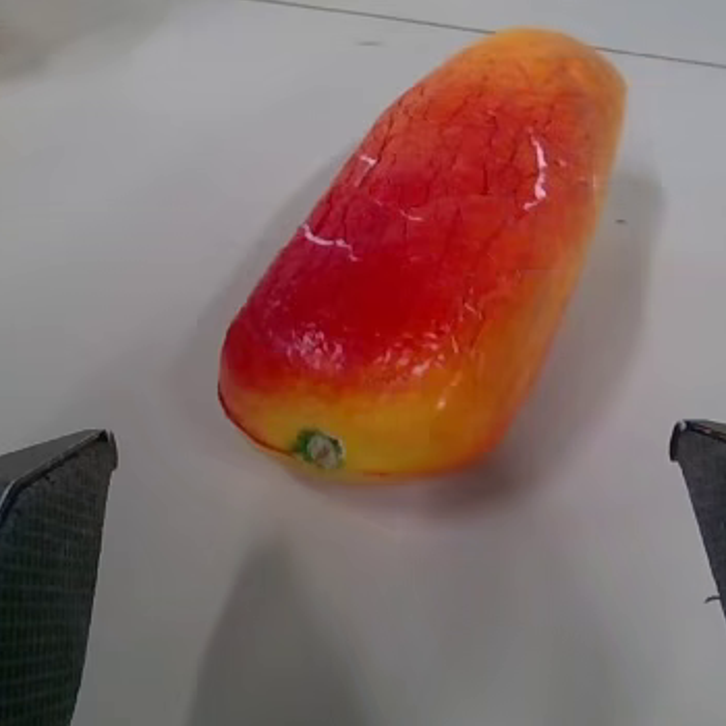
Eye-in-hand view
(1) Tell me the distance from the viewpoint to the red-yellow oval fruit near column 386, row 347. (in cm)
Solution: about 12.6 cm
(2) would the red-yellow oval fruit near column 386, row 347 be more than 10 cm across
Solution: no
